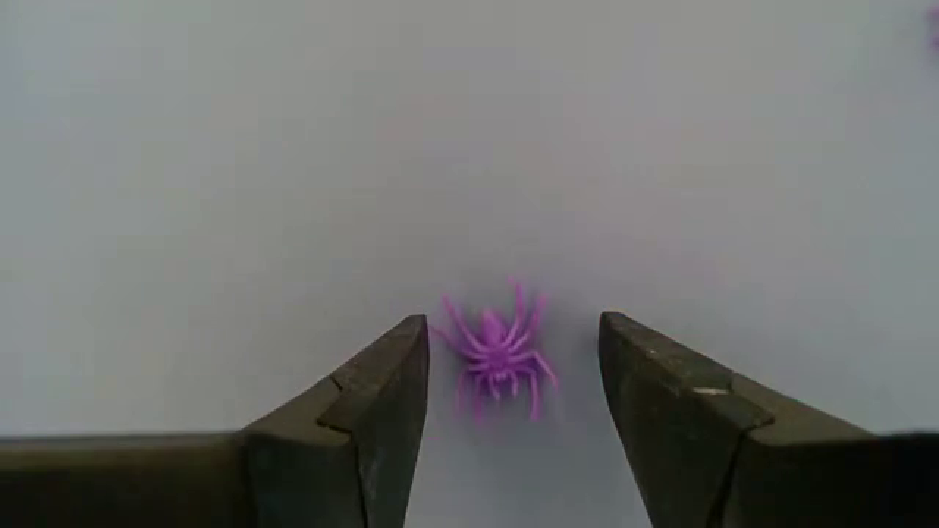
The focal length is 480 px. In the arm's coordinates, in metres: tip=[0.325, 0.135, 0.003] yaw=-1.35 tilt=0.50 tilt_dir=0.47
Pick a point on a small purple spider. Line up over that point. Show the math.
Small purple spider: at (503, 358)
Going straight down, the gripper lands at: (514, 343)
Error right in the image ≈ -0.003 m
Error up in the image ≈ -0.003 m
Image right, in the arm's axes = (cos(yaw), sin(yaw)) = (cos(-1.35), sin(-1.35)) = (0.219, -0.976)
Image up, in the arm's axes = (-sin(yaw), cos(yaw)) = (0.976, 0.219)
Move = error right × image right + error up × image up = -0.003 × (0.219, -0.976) + (-0.003) × (0.976, 0.219) = (-0.004, 0.002) m
New position = tip + move = (0.325, 0.135) + (-0.004, 0.002) = (0.321, 0.137) m
Length of the move = √((-0.004)² + 0.002²) = 0.004 m
Lined up already (within 0.02 m)? 0.004 < 0.02, so yes
